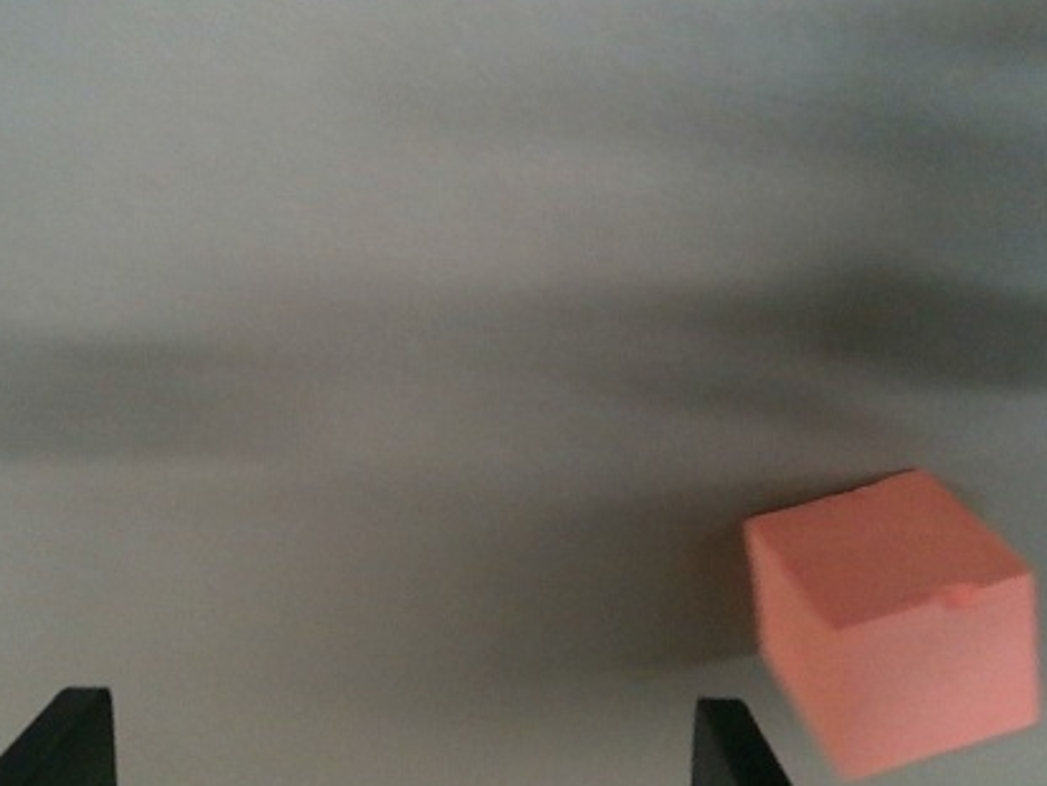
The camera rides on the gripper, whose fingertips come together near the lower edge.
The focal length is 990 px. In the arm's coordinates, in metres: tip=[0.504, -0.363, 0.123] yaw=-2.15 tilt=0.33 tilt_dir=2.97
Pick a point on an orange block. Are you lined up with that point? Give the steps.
Orange block: pixel (896, 604)
Spot straight below the gripper: (368, 429)
Offset right in the picture ~ 0.136 m
Offset up in the picture ~ -0.039 m
Picture right, in the arm's axes = (cos(yaw), sin(yaw)) = (cos(-2.15), sin(-2.15)) = (-0.547, -0.837)
Picture up, in the arm's axes = (-sin(yaw), cos(yaw)) = (0.837, -0.547)
Move = offset right * picture right + offset up * picture up = 0.136 * (-0.547, -0.837) + (-0.039) * (0.837, -0.547) = (-0.107, -0.092) m
New position = tip + move = (0.504, -0.363) + (-0.107, -0.092) = (0.397, -0.455) m
Length of the move = sqrt((-0.107)**2 + (-0.092)**2) = 0.141 m
Lined up (within 0.02 m)? 0.141 >= 0.02, so no
